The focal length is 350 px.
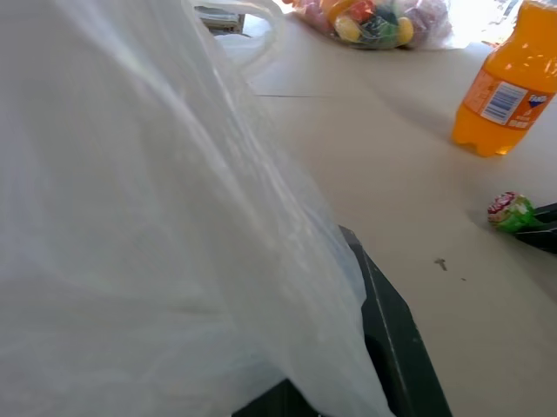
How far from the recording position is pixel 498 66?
10.82 inches

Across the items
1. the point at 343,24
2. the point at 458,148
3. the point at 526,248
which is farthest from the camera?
the point at 343,24

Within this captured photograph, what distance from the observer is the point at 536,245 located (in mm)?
212

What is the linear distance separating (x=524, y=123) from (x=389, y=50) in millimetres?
287

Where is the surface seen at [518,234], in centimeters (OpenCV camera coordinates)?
(15.2, 1.5, 21.6)

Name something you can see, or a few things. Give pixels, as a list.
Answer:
- plastic bag [149, 226]

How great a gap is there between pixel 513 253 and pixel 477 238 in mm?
22

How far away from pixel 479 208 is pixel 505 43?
14.8cm

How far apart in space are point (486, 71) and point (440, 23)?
352 mm

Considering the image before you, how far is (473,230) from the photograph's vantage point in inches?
8.40

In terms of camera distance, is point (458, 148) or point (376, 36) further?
point (376, 36)

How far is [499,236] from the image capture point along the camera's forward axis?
0.213m

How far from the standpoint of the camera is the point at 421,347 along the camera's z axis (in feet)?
0.216

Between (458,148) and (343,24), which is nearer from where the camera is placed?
(458,148)

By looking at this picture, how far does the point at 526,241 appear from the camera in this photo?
21.4cm

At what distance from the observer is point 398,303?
71mm

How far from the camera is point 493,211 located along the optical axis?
0.731 feet

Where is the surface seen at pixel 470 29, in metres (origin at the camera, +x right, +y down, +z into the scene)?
(0.342, -0.325, 0.606)
